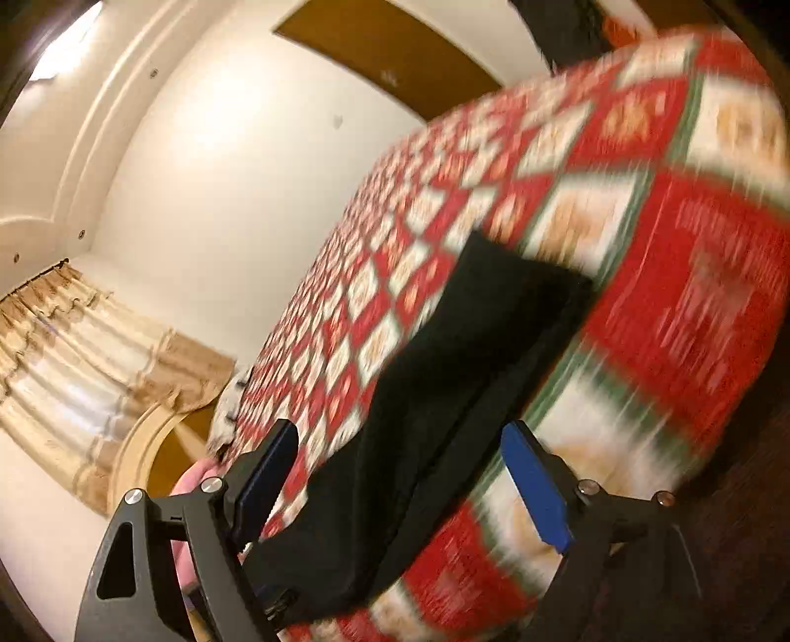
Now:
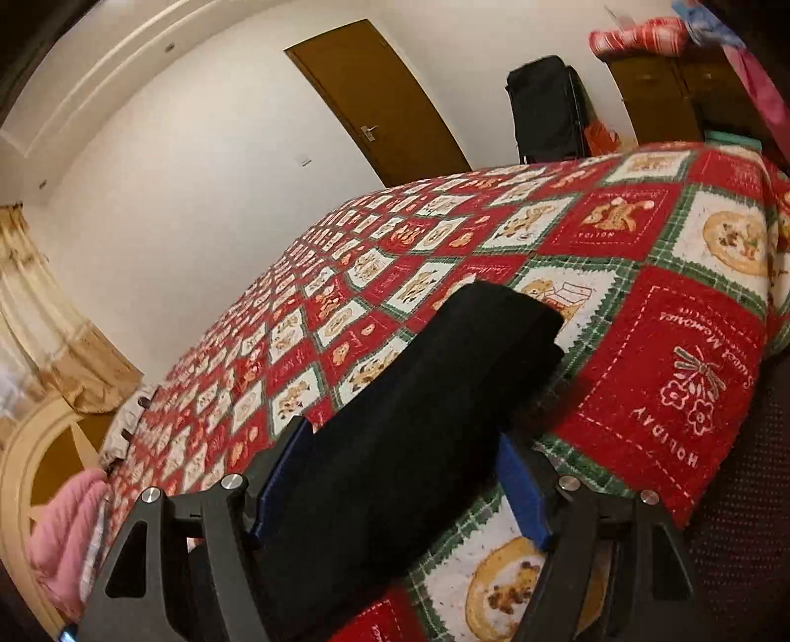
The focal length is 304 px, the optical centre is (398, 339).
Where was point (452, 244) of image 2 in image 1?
[492, 174]
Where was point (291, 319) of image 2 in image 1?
[364, 274]
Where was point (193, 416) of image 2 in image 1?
[290, 385]
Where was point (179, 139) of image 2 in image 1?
[203, 143]
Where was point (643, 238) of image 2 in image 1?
[657, 142]
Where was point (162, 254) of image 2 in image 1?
[225, 247]
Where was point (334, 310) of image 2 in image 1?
[400, 258]
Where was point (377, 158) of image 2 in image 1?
[408, 99]
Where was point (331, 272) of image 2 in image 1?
[391, 221]
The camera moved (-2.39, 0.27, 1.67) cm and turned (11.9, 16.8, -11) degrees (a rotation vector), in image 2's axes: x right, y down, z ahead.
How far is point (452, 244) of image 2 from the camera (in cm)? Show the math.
Same point in image 1: (492, 174)
Lens distortion: too large to triangulate
Depth ≈ 36.7 cm
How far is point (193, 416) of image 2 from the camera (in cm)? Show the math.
Same point in image 1: (290, 385)
Lens distortion: too large to triangulate
Depth ≈ 57.8 cm
